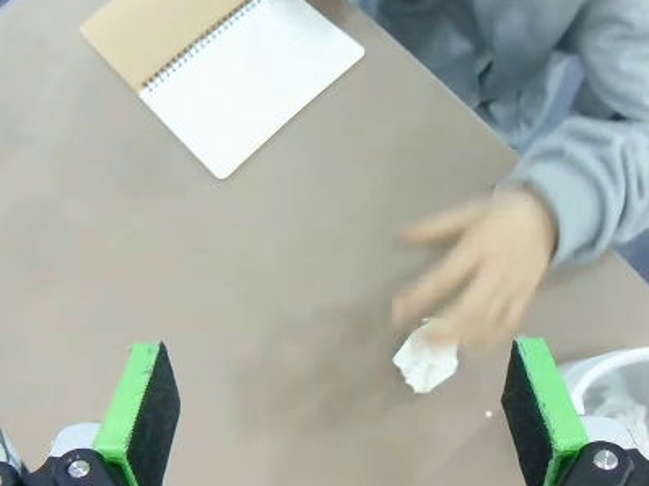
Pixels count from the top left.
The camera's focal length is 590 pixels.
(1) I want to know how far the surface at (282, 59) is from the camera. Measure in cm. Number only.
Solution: 62.3
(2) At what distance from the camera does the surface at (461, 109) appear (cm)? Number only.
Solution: 60.7
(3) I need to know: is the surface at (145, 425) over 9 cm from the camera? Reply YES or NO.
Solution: YES
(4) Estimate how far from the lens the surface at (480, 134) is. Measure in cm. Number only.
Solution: 59.9
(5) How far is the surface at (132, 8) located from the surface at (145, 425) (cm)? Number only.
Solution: 64.2
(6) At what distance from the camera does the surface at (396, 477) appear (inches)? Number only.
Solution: 20.3
